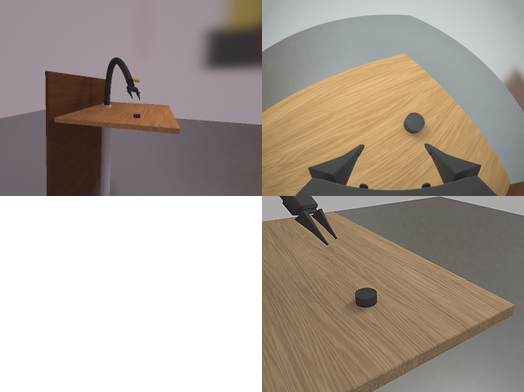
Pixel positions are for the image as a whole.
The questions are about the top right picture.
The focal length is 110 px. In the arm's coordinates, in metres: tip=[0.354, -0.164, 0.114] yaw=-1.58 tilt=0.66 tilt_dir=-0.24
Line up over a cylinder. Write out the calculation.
Cylinder: pixel (414, 123)
Spot straight below the gripper: (385, 155)
Offset right in the image ≈ 0.061 m
Offset up in the image ≈ 0.071 m
Image right, in the arm's axes = (cos(yaw), sin(yaw)) = (cos(-1.58), sin(-1.58)) = (-0.009, -1.000)
Image up, in the arm's axes = (-sin(yaw), cos(yaw)) = (1.000, -0.009)
Move = offset right * image right + offset up * image up = 0.061 * (-0.009, -1.000) + 0.071 * (1.000, -0.009) = (0.070, -0.062) m
Target = tip + move = (0.354, -0.164) + (0.070, -0.062) = (0.424, -0.226) m
Distance to move = sqrt(0.070^2 + (-0.062)^2) = 0.094 m
Lined up already (within 0.02 m)? 0.094 >= 0.02, so no
